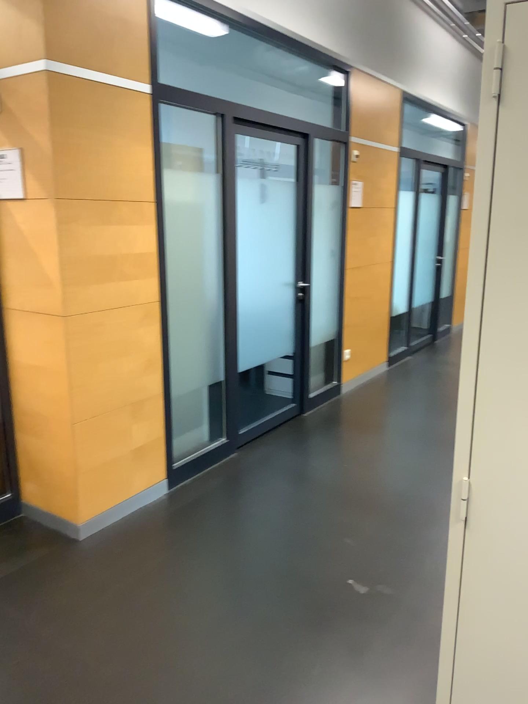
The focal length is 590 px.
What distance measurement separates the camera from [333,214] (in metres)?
4.51

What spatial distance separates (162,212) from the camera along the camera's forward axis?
3.15 meters

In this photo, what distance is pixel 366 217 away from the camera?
486 cm

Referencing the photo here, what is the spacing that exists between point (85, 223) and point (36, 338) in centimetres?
61

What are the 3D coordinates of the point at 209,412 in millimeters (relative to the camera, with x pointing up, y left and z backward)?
(-429, 339, -3684)

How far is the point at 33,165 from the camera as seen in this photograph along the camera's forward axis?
2.58 metres

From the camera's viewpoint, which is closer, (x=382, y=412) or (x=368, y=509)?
(x=368, y=509)

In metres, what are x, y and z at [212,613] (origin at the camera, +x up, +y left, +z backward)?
(-1.03, 0.20, -2.25)

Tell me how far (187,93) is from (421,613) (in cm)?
274

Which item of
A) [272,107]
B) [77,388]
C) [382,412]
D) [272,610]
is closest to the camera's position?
[272,610]

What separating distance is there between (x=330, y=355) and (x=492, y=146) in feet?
12.2

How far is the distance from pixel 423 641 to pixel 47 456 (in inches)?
74.1

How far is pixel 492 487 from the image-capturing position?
44.8 inches

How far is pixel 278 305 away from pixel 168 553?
2148 mm

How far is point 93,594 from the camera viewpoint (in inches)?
93.1

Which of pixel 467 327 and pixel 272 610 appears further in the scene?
pixel 272 610

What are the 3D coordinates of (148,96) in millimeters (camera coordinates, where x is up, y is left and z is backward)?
(1182, 545, -2793)

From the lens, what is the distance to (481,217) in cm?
108

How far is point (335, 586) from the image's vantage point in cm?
242

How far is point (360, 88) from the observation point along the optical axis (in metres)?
4.86

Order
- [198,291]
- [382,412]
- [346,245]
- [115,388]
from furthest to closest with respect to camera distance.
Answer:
[346,245] → [382,412] → [198,291] → [115,388]

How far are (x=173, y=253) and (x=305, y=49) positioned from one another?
72.9 inches
